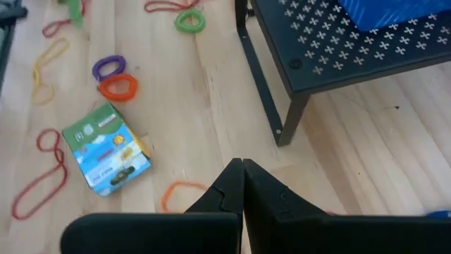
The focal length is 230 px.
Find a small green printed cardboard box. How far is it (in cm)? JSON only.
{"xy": [111, 154], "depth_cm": 28.0}
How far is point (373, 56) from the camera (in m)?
0.169
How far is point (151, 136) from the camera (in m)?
0.313
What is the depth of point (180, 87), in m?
0.341
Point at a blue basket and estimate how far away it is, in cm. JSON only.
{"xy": [373, 14], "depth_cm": 16.2}
